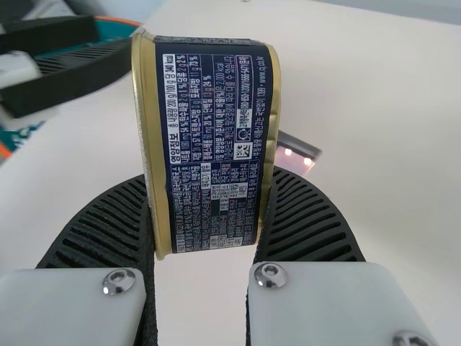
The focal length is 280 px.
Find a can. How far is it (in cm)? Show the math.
Pixel: (207, 93)
Endpoints: (141, 145), (276, 136)
Apparent span = √((276 - 141)² + (145 - 136)²) = 135 px
Real span ≈ 4.4 cm
Depth = focal length × real span / apparent span = 280 × 4.4 / 135 = 9.1 cm
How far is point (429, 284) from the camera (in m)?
0.212
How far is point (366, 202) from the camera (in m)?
0.253
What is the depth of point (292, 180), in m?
0.110
